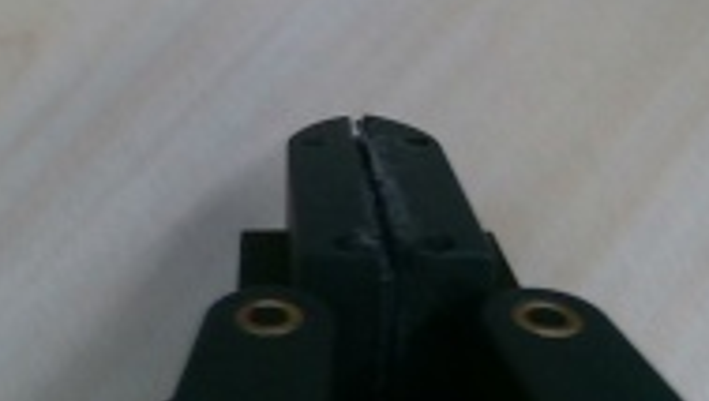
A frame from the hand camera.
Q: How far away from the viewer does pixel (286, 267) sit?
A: 0.086 m
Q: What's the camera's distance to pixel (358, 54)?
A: 0.132 m
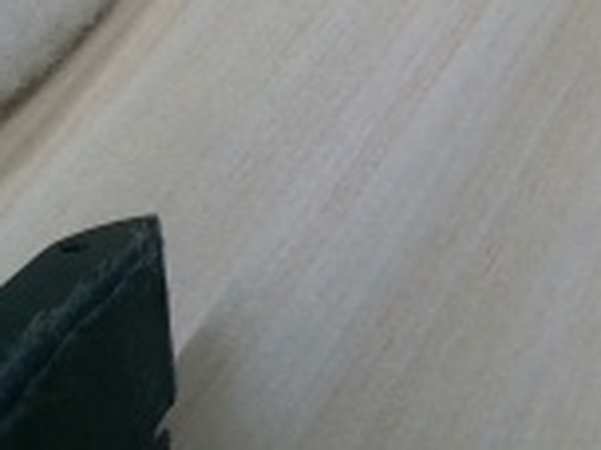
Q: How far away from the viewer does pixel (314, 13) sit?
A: 0.131 m
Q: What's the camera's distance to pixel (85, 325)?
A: 0.077 m
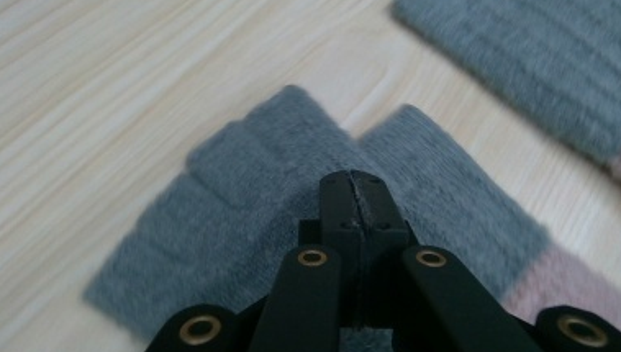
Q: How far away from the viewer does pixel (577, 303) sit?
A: 0.092 m
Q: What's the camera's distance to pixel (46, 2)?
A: 0.150 m
